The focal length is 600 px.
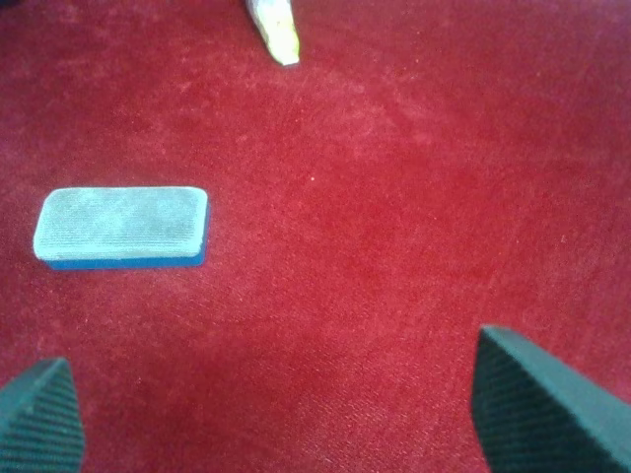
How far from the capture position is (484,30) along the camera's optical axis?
1.636 ft

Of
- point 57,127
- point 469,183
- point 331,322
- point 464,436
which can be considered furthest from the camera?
point 57,127

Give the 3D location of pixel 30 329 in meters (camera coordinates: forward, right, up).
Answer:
(0.380, -0.181, -0.050)

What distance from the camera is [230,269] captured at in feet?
1.297

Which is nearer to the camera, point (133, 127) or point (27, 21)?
point (133, 127)

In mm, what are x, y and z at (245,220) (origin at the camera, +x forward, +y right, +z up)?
(415, -52, 20)

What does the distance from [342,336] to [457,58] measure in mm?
253

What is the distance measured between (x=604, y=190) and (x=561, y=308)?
0.098 metres

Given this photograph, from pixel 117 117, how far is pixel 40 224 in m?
0.116

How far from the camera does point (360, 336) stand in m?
0.368

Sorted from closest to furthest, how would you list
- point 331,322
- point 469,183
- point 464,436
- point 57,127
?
point 464,436
point 331,322
point 469,183
point 57,127

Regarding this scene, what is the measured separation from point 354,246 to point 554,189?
0.468 feet

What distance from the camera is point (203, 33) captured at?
0.513 m

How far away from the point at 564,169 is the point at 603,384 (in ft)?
0.500

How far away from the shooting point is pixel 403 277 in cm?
38.6

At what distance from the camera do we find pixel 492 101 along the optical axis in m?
0.458

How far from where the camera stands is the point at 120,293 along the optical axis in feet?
1.280

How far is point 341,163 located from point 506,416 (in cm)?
34.8

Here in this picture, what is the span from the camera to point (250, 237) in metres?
0.407

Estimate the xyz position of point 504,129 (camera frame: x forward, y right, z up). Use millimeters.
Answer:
(444, 134, 87)

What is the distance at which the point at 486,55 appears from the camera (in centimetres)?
48.3

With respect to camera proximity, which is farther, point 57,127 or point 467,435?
point 57,127

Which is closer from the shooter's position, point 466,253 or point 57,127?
point 466,253
